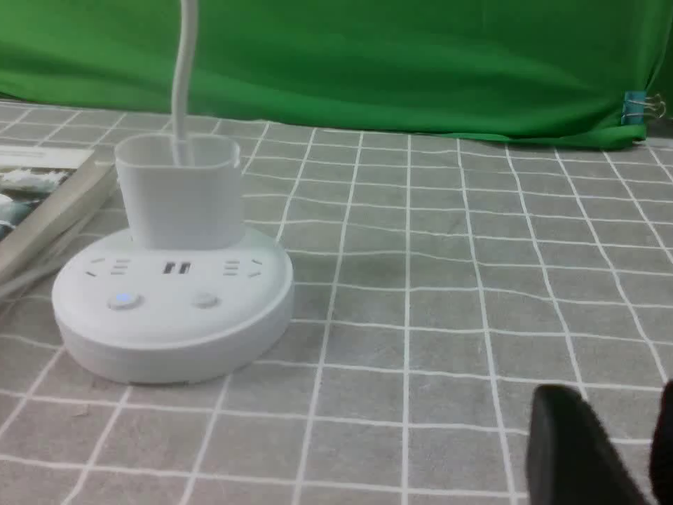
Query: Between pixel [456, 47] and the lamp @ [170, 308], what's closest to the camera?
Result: the lamp @ [170, 308]
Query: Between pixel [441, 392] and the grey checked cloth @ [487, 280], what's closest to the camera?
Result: pixel [441, 392]
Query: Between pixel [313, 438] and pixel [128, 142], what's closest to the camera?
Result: pixel [313, 438]
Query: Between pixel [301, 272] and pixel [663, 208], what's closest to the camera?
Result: pixel [301, 272]
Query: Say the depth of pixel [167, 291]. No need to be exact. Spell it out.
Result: three hundred sixty-seven millimetres
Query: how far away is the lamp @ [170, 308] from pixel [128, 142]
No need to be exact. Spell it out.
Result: one hundred eight millimetres
